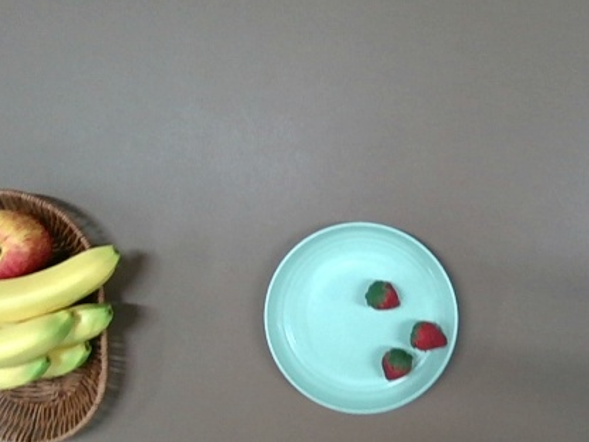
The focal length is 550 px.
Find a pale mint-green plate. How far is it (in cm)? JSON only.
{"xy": [329, 339], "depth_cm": 58.7}
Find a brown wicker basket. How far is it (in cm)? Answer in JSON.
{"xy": [43, 412], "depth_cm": 61.8}
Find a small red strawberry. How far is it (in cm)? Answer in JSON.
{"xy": [426, 337], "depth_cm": 55.4}
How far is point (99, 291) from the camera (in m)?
0.569
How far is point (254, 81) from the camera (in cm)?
55.8
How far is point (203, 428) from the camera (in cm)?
62.1
